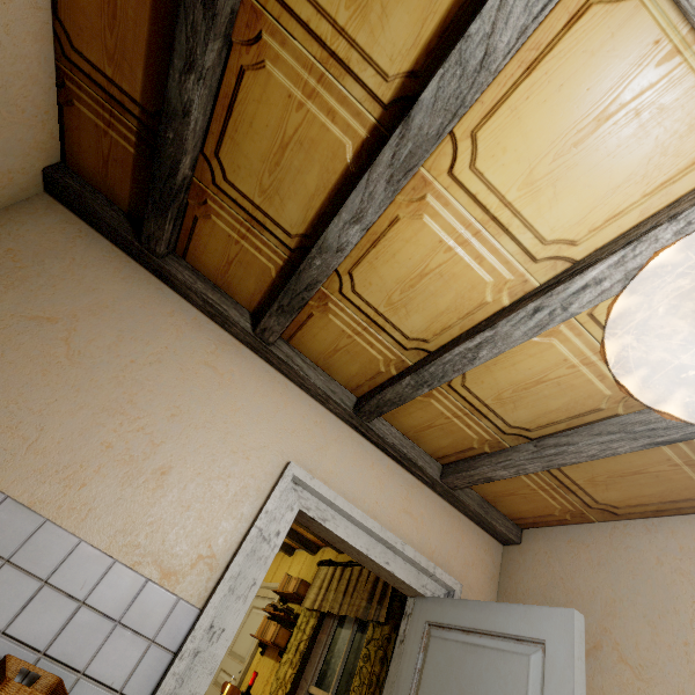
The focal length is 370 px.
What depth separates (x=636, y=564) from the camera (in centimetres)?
214

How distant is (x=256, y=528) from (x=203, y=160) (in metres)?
1.93

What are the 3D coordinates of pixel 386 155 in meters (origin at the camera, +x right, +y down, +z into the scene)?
(0.14, -0.70, 1.38)

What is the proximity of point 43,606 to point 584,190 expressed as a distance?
2.65m

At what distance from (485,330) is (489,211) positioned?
0.53m

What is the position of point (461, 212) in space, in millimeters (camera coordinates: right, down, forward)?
(466, -547, 1516)

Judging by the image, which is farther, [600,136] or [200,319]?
[200,319]

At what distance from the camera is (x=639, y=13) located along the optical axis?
998mm

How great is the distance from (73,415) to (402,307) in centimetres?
175

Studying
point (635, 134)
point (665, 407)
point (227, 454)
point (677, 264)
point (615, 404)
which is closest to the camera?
point (677, 264)

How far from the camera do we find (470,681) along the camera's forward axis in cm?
182

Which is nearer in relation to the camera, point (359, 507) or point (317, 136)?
point (317, 136)

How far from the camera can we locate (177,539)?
73.2 inches

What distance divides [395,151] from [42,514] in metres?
2.13

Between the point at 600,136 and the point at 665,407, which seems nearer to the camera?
the point at 665,407

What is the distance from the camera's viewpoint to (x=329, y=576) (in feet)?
14.2

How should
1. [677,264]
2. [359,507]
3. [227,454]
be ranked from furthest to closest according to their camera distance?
1. [359,507]
2. [227,454]
3. [677,264]

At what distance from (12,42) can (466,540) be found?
3804 millimetres

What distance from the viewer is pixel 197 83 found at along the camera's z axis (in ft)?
4.91

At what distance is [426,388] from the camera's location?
2.12 meters

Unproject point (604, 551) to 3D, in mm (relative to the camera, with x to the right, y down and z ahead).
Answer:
(1655, 1320, 2327)

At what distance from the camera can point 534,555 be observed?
2691 mm

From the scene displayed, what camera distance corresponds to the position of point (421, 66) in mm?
1264
